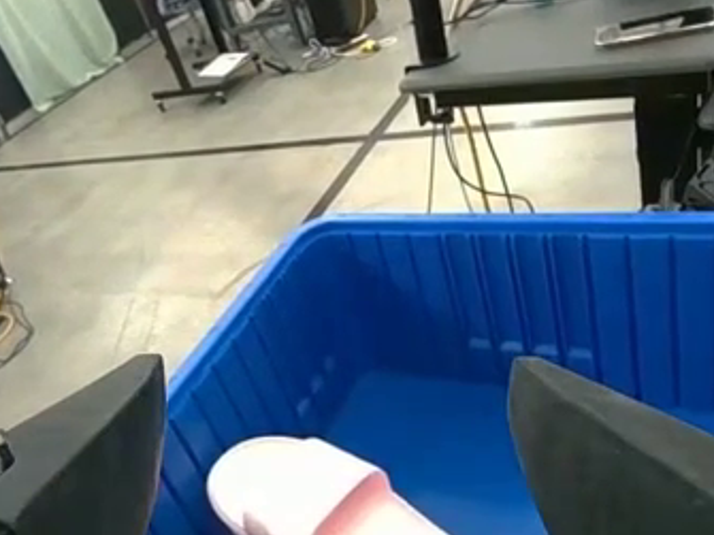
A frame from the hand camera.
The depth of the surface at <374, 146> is 317.2 cm.
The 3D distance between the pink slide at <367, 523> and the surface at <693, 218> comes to 33.8 cm.
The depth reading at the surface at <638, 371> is 64.5 cm.
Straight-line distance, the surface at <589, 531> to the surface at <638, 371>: 60.2 cm.
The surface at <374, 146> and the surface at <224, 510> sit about 273.6 cm from each other.
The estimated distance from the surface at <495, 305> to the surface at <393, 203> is 208.5 cm.
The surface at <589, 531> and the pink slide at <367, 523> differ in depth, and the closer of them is the surface at <589, 531>.
